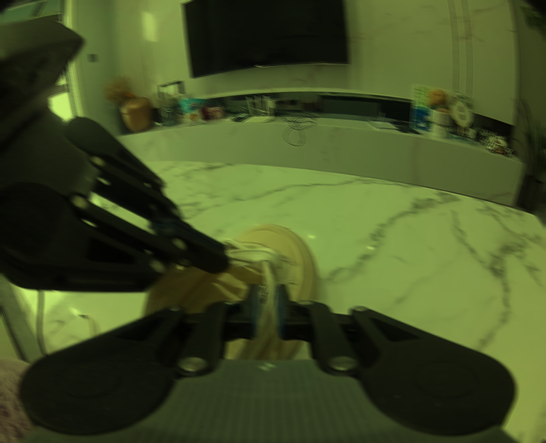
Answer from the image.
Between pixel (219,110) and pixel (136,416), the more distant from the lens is pixel (219,110).
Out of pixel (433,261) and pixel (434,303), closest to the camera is pixel (434,303).
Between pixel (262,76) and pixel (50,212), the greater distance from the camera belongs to pixel (262,76).
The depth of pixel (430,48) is 1.030 m.
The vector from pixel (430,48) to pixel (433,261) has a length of 1.592 m.
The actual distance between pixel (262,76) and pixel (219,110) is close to 0.475 m.
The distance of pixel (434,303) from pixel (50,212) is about 0.333 m.
